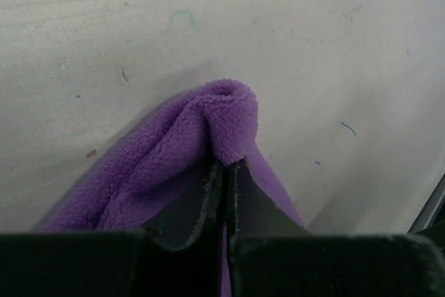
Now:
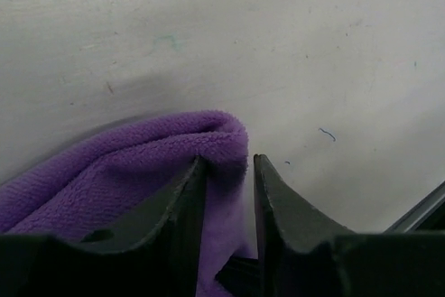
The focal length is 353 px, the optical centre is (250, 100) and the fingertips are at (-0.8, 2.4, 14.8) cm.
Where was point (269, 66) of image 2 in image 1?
[289, 51]
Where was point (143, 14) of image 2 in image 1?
out of view
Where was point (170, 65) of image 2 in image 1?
[191, 46]
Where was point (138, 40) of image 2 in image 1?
[152, 13]
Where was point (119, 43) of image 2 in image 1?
[133, 18]
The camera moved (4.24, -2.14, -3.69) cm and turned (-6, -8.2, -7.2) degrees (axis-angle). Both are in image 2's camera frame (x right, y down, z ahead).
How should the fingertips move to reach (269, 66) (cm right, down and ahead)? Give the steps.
In image 1: (289, 51)
Lens distortion: small
Without the rotation = (289, 51) rotated by (6, 8.2, 7.2) degrees = (351, 20)
Disparity in x = 351 - 269 = 82 px
Pixels from centre = 351 - 250 = 101 px
Depth = (focal length * move right - pixels from centre * move ahead) / disparity = (353 * 4.24 - 101 * (-3.69)) / 82 = (1496.72 - (-372.69)) / 82 = 1869.41 / 82 = 22.8 cm
Right of the camera = (x - centre x) * depth / focal length = (269 - 250) * 22.8 / 353 = 1.2 cm
Down from the camera = (y - centre y) * depth / focal length = (66 - 100) * 22.8 / 353 = -2.2 cm
From the fingertips = (right, down, depth) - fingertips = (1.2, -2.2, 22.8) - (-0.8, 2.4, 14.8) = (2.0, -4.6, 8.0) cm
Between the fingers? no
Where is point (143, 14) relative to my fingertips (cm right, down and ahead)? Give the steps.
In image 1: out of view, so can't triangulate
Estimated depth ≈ 17.2 cm
Right of the camera = (x - centre x) * depth / focal length = (143 - 250) * 17.2 / 353 = -5.2 cm
Down from the camera = (y - centre y) * depth / focal length = (14 - 100) * 17.2 / 353 = -4.2 cm
From the fingertips = (right, down, depth) - fingertips = (-5.2, -4.2, 17.2) - (-0.8, 2.4, 14.8) = (-4.4, -6.6, 2.4) cm
Between the fingers? no
